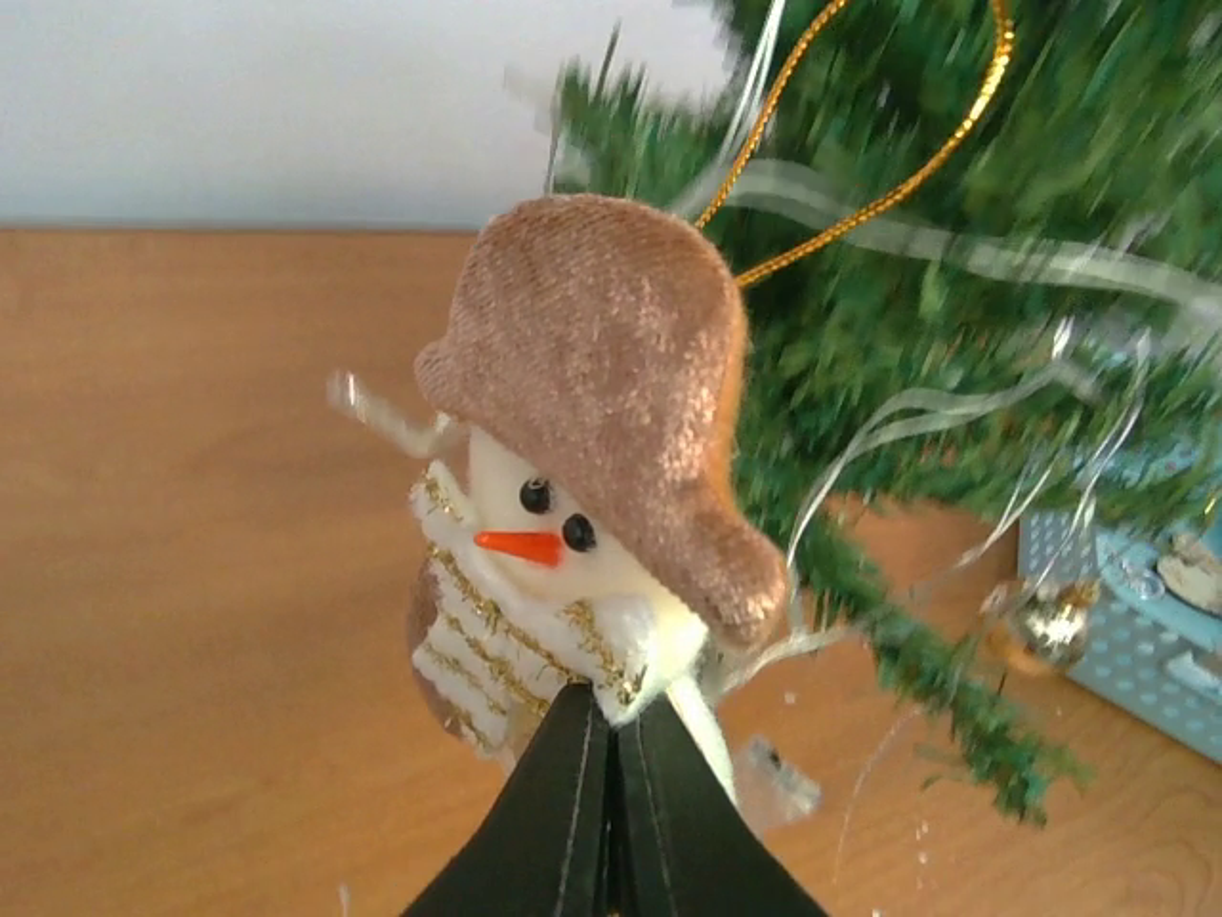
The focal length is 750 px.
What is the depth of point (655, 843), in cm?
6.1
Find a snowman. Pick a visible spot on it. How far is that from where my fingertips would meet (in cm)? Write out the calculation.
Where the fingertips would meet: pixel (615, 734), depth ≈ 9.5 cm
Snowman: pixel (596, 558), depth ≈ 8.6 cm
Forward = object depth - fingertip depth = 8.6 - 9.5 = -0.9 cm
Right of the fingertips ≈ -0.2 cm
Down from the fingertips ≈ -2.4 cm
Total distance = √(forward² + right² + down²) = √((-0.9)² + (-0.2)² + (-2.4)²) = 2.6 cm
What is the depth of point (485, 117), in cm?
55.4
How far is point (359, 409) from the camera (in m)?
0.419
